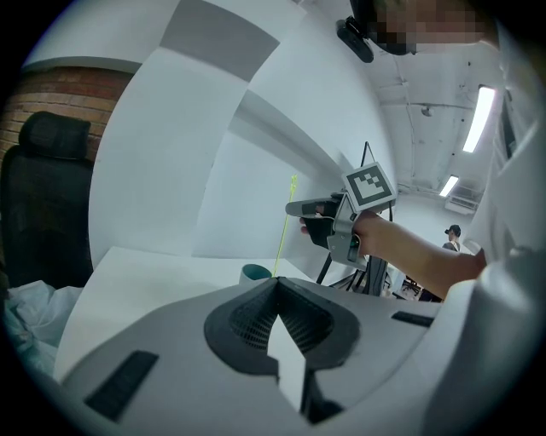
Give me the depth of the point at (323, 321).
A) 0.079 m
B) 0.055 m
B)
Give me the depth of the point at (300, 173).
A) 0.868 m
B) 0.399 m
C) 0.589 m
A)
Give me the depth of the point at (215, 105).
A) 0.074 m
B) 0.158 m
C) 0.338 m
C)
